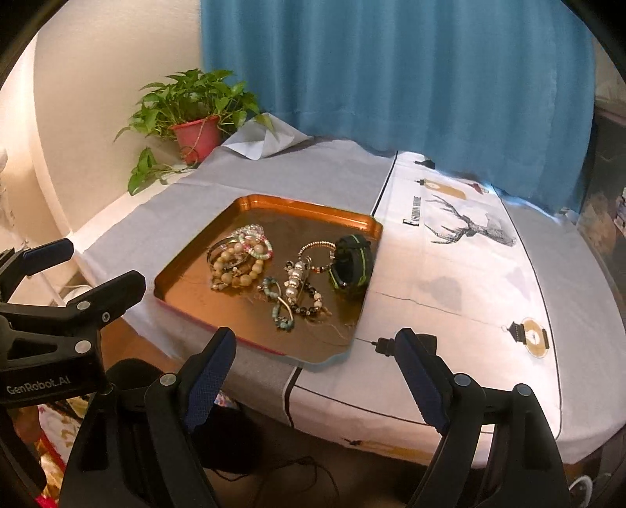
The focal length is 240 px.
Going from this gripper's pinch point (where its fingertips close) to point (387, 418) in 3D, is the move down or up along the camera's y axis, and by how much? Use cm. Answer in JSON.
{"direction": "down", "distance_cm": 9.1}

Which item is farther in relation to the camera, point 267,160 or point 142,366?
point 267,160

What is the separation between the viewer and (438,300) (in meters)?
0.25

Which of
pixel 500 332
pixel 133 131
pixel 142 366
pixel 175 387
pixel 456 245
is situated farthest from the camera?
pixel 133 131

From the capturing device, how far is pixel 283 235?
1.130 ft

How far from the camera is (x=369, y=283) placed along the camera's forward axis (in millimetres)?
276

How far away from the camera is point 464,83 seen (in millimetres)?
366

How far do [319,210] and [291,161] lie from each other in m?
0.27

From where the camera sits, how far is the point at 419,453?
170 millimetres

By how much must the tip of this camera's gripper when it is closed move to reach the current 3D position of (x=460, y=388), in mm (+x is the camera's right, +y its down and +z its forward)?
(49, 6, -66)

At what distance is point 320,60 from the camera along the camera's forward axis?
1.575 feet

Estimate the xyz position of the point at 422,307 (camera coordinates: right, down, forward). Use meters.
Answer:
(0.122, 0.048, 0.248)

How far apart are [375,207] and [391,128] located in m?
0.33

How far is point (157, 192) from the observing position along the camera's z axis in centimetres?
49.6

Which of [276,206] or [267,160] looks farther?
[267,160]

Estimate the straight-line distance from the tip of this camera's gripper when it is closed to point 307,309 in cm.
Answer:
11.9

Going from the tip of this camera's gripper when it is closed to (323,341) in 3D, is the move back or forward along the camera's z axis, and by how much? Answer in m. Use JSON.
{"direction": "forward", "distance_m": 0.091}

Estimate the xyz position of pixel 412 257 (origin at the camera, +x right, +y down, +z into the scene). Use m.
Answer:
(0.134, -0.010, 0.310)

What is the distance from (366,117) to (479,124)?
31.6 cm

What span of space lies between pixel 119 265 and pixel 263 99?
61.4 centimetres

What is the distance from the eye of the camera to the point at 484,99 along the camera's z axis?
37.1 centimetres

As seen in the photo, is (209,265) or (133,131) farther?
(133,131)

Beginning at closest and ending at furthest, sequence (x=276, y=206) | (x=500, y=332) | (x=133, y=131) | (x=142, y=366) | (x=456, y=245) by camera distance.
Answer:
1. (x=500, y=332)
2. (x=142, y=366)
3. (x=456, y=245)
4. (x=276, y=206)
5. (x=133, y=131)

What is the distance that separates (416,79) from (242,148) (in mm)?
520

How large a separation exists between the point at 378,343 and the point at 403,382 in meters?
0.05

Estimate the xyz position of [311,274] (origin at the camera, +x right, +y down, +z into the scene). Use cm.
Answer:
(-0.3, 1.2, 28.7)

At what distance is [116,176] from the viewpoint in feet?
1.56
